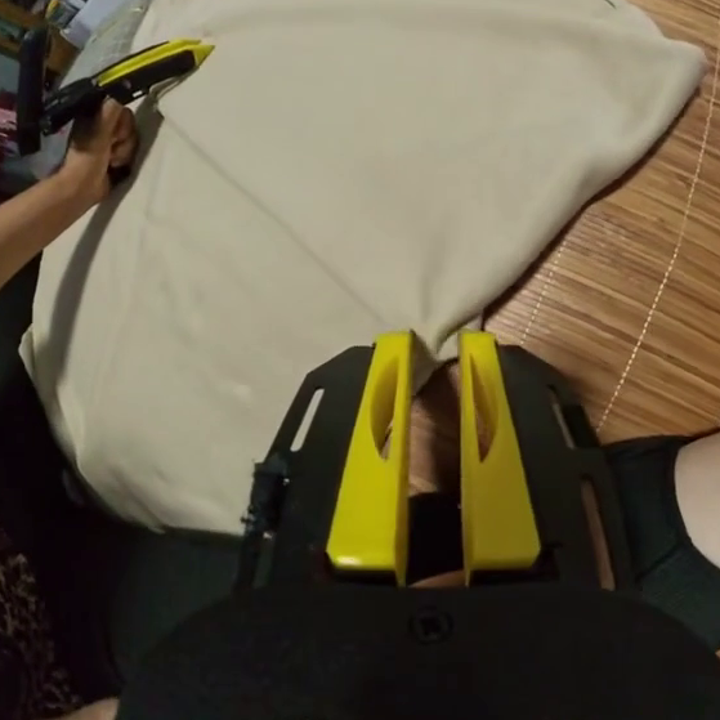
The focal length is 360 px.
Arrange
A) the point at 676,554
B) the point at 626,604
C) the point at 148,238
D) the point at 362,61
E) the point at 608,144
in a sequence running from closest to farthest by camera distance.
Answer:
the point at 626,604 < the point at 676,554 < the point at 608,144 < the point at 362,61 < the point at 148,238

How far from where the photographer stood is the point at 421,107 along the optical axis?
0.194 m

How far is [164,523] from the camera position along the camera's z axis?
337mm

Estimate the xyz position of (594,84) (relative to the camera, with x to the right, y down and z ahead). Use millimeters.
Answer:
(123, -159, 137)

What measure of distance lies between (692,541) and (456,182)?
0.692 feet

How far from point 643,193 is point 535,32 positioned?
0.127 m

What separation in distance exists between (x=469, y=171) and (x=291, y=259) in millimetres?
130

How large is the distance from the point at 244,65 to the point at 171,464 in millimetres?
372

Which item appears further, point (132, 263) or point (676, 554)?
point (132, 263)

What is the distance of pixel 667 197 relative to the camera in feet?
0.468

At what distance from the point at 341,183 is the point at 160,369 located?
0.744 ft

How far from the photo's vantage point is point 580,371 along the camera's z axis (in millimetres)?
175

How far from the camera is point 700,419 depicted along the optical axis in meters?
0.141

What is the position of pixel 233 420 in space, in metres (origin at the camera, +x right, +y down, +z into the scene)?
(-0.098, 0.046, 0.271)

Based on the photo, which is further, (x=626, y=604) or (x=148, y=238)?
(x=148, y=238)

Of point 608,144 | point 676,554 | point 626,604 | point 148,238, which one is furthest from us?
point 148,238

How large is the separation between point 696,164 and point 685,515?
0.661ft

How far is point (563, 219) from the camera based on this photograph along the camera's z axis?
15.4 cm

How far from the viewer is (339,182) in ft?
0.729

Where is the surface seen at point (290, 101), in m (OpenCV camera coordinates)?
(-0.065, -0.201, 0.243)

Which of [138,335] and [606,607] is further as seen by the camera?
[138,335]

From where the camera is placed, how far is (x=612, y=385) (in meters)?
0.166

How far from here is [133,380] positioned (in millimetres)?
329
